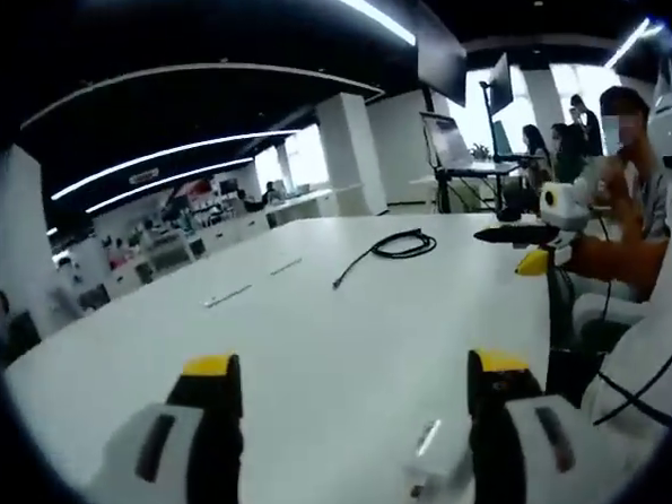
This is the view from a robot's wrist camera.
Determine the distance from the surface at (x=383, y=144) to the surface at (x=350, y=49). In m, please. Around 2.63 m.
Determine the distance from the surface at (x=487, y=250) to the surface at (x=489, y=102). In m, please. Around 1.59 m.
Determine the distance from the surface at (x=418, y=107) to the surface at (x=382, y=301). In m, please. Around 5.12 m.
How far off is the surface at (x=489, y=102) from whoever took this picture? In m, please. Around 1.23 m.
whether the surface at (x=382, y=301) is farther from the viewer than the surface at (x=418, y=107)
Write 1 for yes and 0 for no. 0
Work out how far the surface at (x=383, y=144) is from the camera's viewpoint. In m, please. Around 4.98 m.
